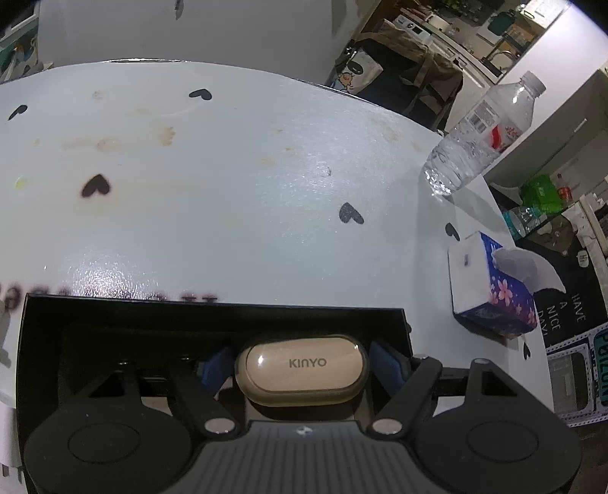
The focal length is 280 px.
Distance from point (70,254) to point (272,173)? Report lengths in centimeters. 18.5 centimeters
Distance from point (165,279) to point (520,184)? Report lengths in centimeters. 185.6 centimeters
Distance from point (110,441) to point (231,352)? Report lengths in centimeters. 8.9 centimeters
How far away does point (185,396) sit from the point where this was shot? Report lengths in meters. 0.073 meters
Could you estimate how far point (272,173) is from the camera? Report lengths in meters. 0.247 meters
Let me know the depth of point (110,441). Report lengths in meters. 0.046 meters
